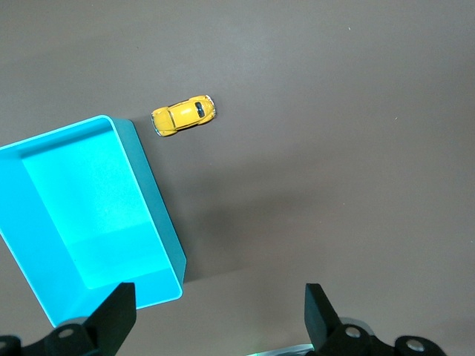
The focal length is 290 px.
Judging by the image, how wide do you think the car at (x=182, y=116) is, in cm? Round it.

4 cm

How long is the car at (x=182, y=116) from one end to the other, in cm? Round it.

11 cm

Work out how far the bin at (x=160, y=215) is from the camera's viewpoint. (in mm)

503 mm

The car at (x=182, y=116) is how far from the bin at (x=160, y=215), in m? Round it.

0.18 m

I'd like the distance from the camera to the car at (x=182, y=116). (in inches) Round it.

19 in

